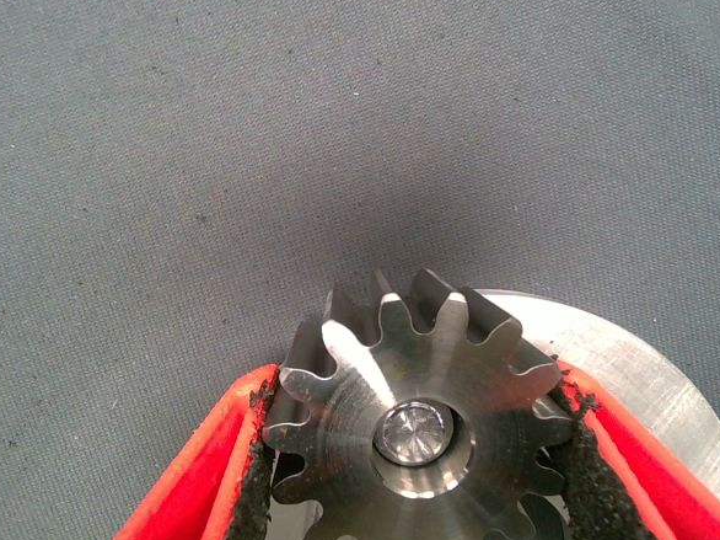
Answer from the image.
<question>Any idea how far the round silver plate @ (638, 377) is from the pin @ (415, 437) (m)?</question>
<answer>Just about 0.063 m.</answer>
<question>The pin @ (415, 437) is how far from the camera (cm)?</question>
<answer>7.7 cm.</answer>
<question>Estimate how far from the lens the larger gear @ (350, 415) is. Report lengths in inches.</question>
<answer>Roughly 2.9 in.</answer>
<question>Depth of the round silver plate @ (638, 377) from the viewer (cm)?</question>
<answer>Somewhere near 10.7 cm.</answer>
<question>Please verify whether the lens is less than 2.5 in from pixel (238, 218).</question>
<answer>no</answer>
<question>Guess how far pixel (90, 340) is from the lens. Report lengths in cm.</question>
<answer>I'd estimate 10.8 cm.</answer>
